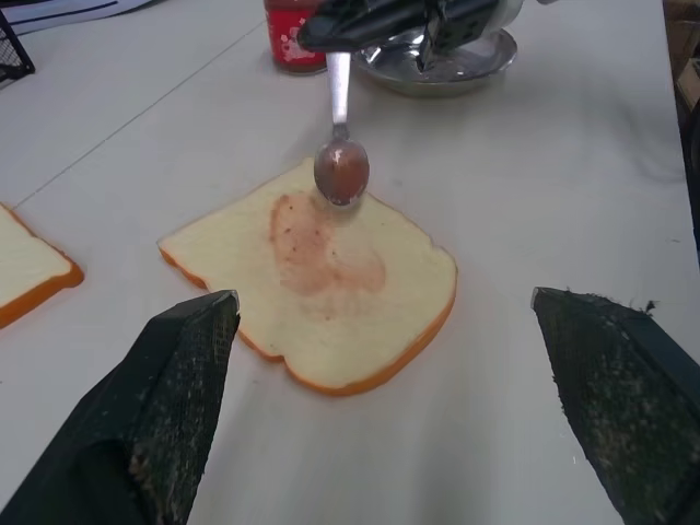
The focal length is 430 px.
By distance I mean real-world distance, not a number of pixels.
As the crow flies, the spot at pixel x=35, y=339 to the spot at pixel x=634, y=488 is 0.24 metres.
As the crow flies, the spot at pixel x=587, y=71 to the spot at pixel x=168, y=269 is 0.37 metres.
As the crow flies, the spot at pixel x=61, y=189 to the spot at pixel x=290, y=42 is 0.21 metres.
The z-distance from the camera to the spot at pixel x=35, y=339 is 0.21 metres.
As far as I can tell, the spot at pixel x=290, y=42 is 0.36 metres from the camera.
